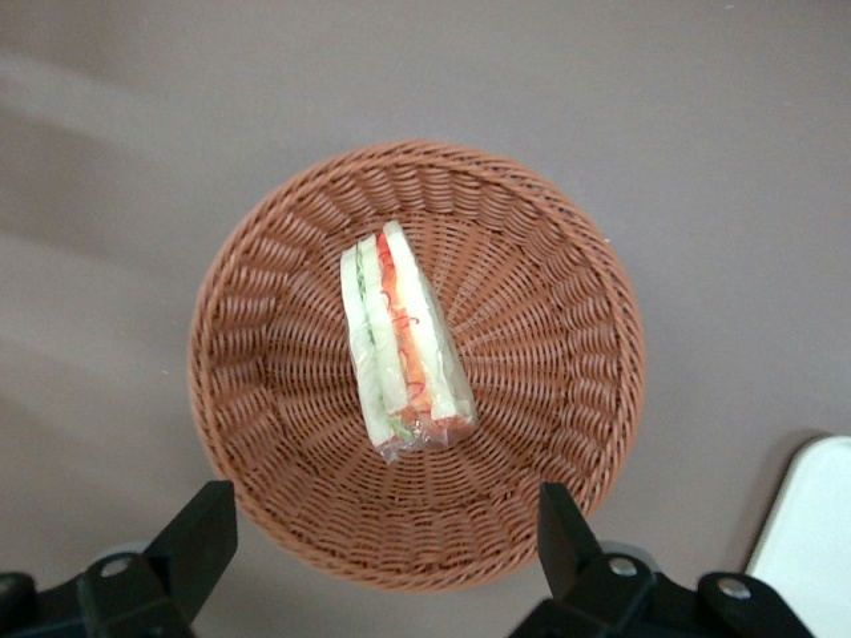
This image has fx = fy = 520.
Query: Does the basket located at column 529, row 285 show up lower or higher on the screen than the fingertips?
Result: Higher.
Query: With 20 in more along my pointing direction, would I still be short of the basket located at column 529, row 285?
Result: No.
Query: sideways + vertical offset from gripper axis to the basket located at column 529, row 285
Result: 8.4 cm to the right, 4.7 cm up.
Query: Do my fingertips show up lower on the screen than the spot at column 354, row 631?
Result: No.
